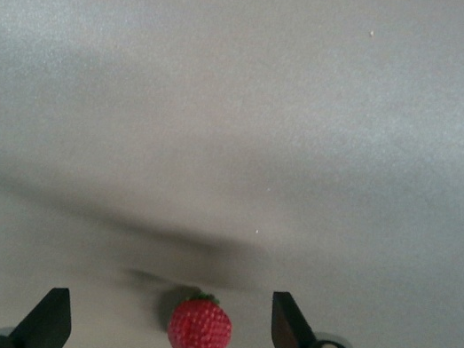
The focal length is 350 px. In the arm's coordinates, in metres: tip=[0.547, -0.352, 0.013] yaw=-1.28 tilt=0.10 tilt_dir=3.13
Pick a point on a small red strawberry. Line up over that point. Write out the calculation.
Small red strawberry: pixel (200, 329)
Spot straight below the gripper: (175, 290)
Offset right in the picture: about 0.013 m
Offset up in the picture: about -0.011 m
Picture right, in the arm's axes = (cos(yaw), sin(yaw)) = (cos(-1.28), sin(-1.28)) = (0.287, -0.958)
Picture up, in the arm's axes = (-sin(yaw), cos(yaw)) = (0.958, 0.287)
Move = offset right * picture right + offset up * picture up = 0.013 * (0.287, -0.958) + (-0.011) * (0.958, 0.287) = (-0.007, -0.016) m
New position = tip + move = (0.547, -0.352) + (-0.007, -0.016) = (0.540, -0.368) m
Length of the move = sqrt((-0.007)^2 + (-0.016)^2) = 0.017 m
Already lined up (within 0.02 m)? 0.017 < 0.02, so yes
